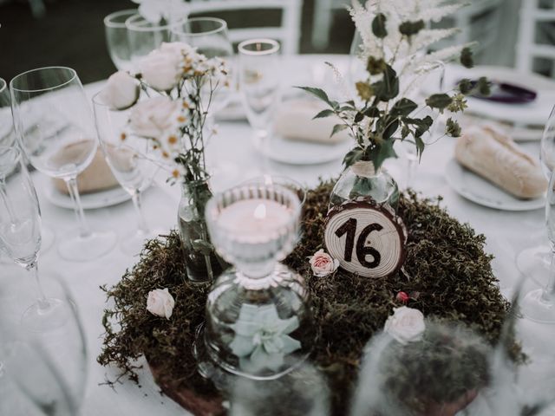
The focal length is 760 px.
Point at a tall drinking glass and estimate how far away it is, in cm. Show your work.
Position in the image: (60, 145)
Edges: (39, 68), (91, 259)
Span in pixels = √((91 − 39)² + (259 − 68)²) = 198 px
Actual span ≈ 22.4 cm
Depth = focal length × actual span ÷ span in pixels = 760 × 22.4 ÷ 198 = 86.0 cm
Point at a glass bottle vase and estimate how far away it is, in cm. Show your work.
Position in the image: (197, 234)
Edges: (190, 182), (204, 282)
Span in pixels = √((204 − 190)² + (282 − 182)²) = 101 px
Actual span ≈ 10.5 cm
Depth = focal length × actual span ÷ span in pixels = 760 × 10.5 ÷ 101 = 79.0 cm
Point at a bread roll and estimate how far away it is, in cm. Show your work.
Position in the image: (500, 162)
Edges: (460, 137), (545, 191)
Span in pixels = √((545 − 460)² + (191 − 137)²) = 101 px
Actual span ≈ 12.5 cm
Depth = focal length × actual span ÷ span in pixels = 760 × 12.5 ÷ 101 = 94.1 cm
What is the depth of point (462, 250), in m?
0.843
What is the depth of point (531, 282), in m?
0.853
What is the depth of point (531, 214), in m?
0.935
